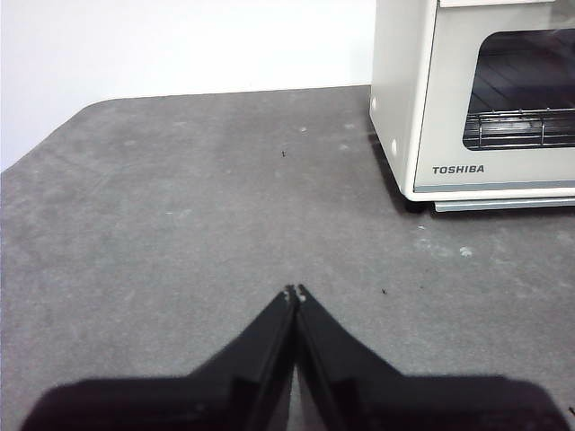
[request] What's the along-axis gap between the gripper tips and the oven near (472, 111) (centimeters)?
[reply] 21.5 cm ahead.
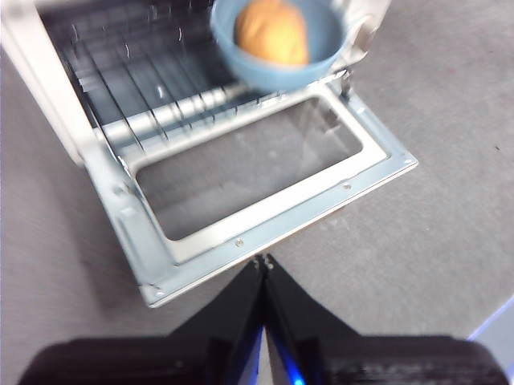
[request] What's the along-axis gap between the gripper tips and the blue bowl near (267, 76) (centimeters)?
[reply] 21.8 cm ahead.
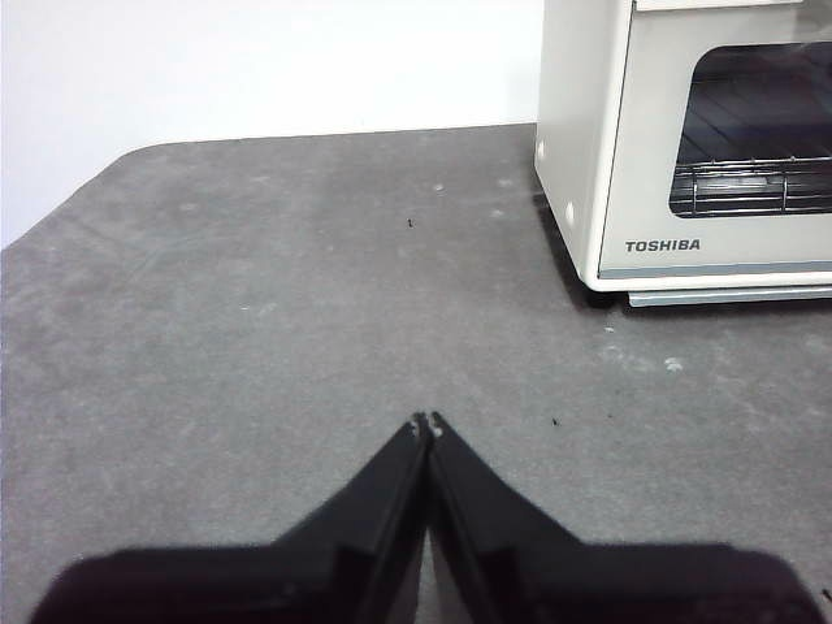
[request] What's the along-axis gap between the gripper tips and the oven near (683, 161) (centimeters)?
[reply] 21.7 cm ahead.
